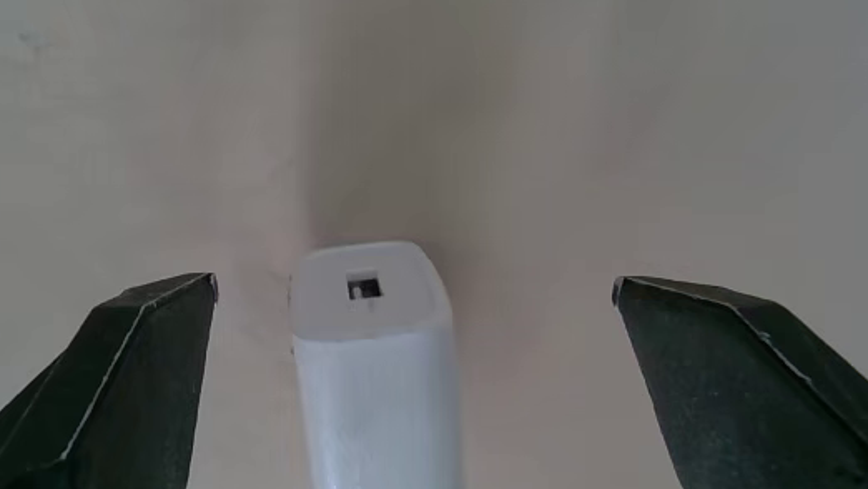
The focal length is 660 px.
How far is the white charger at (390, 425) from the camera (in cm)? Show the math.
True span ≈ 2.5 cm
Edge pixels: (306, 434), (458, 418)
Span in the image = √((458 − 306)² + (434 − 418)²) = 153 px
Depth = focal length × true span / span in the image = 660 × 2.5 / 153 = 10.8 cm
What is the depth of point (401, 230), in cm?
12.4
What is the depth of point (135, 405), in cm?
7.0
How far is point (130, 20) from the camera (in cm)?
10.7
